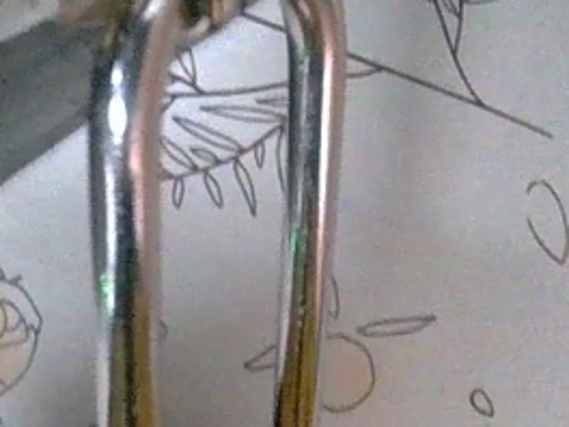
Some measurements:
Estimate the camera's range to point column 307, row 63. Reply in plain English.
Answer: Point column 307, row 63 sits about 0.071 meters away.
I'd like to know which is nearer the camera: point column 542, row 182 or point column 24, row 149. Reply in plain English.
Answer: Point column 24, row 149, I think.
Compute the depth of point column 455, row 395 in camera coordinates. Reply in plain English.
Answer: The depth is 0.108 meters.
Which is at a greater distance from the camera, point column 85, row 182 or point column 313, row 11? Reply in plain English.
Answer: Farther: point column 85, row 182
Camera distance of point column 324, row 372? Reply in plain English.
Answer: 0.104 meters, roughly.
